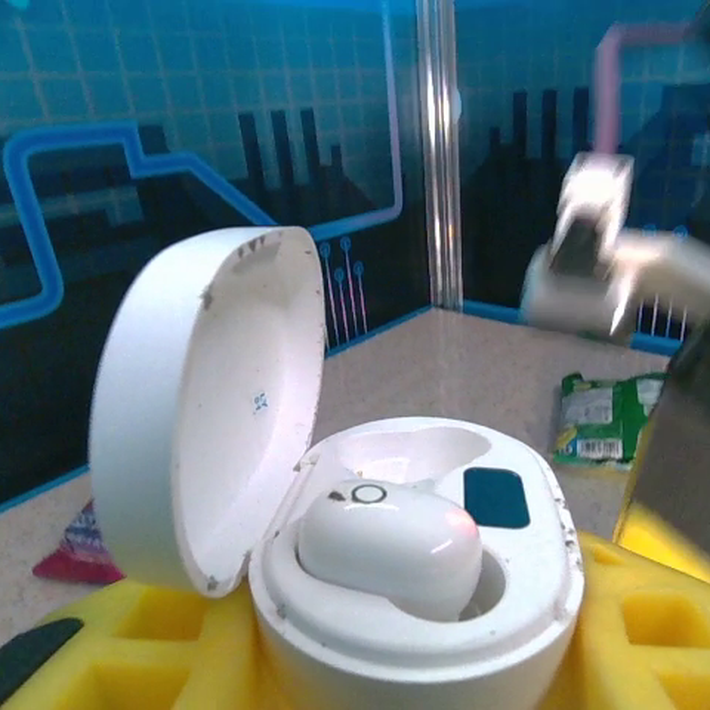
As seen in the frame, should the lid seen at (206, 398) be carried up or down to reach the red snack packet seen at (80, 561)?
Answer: down
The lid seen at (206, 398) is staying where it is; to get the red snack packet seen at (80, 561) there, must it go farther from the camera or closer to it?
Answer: closer
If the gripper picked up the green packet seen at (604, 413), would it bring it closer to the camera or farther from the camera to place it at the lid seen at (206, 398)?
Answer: closer
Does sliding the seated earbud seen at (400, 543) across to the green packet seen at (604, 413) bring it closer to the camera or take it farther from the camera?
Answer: farther
